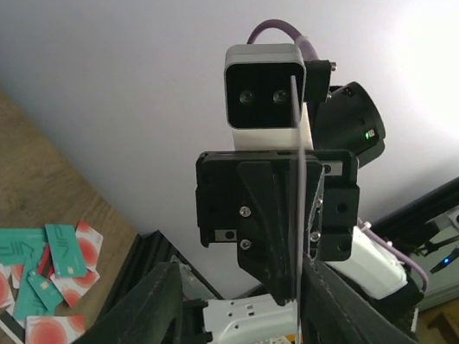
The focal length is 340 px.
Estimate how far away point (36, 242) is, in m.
0.498
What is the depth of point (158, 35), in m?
0.636
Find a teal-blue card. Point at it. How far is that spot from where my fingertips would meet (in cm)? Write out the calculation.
Where the fingertips would meet: at (240, 281), depth ~ 9.5 cm
Teal-blue card: at (15, 245), depth ~ 46.6 cm
Ahead = object depth - fingertip depth = 46.6 - 9.5 = 37.1 cm
Right of the fingertips ~ -31.2 cm
Down from the fingertips ~ 8.7 cm
Distance = sqrt(ahead**2 + right**2 + down**2) = sqrt(37.1**2 + (-31.2)**2 + 8.7**2) = 49.2 cm
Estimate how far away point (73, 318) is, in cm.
47.9
